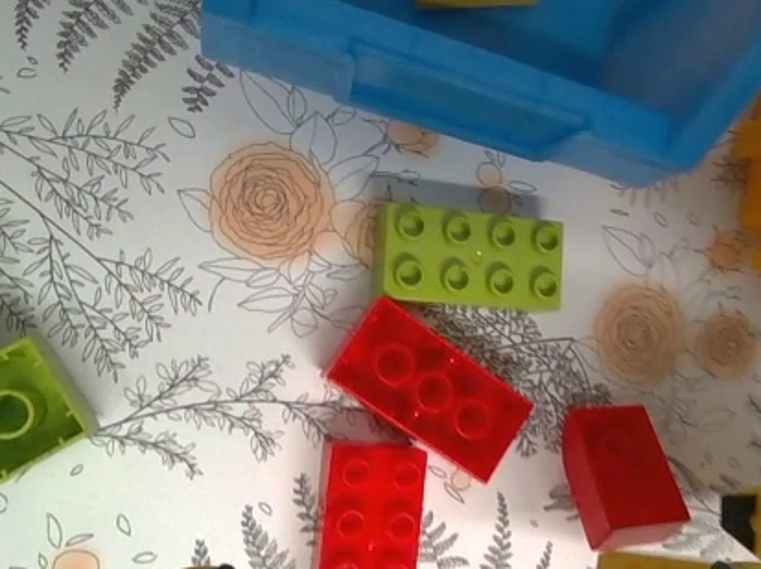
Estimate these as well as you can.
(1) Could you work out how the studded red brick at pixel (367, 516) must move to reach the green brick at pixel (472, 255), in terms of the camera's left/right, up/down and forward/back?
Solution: Right: 1.3 in, up: 3.3 in, forward: 0.5 in.
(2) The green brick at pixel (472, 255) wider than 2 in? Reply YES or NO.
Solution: NO.
